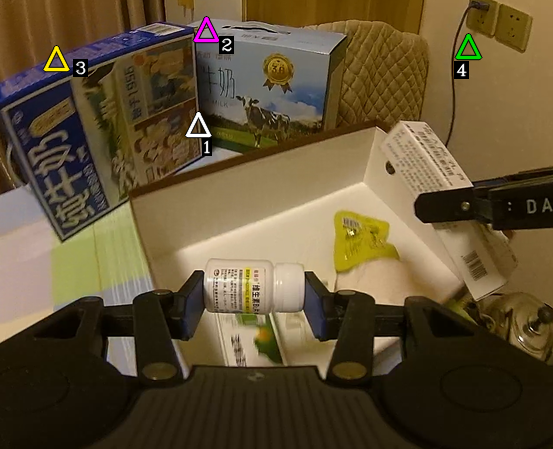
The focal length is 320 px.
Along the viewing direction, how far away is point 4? 58.7 centimeters, roughly.
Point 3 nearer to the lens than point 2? Yes
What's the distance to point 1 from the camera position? Estimated at 48.6 centimeters.
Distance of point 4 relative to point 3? roughly 82.7 centimeters
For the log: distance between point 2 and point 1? About 16.2 centimeters, straight-line.
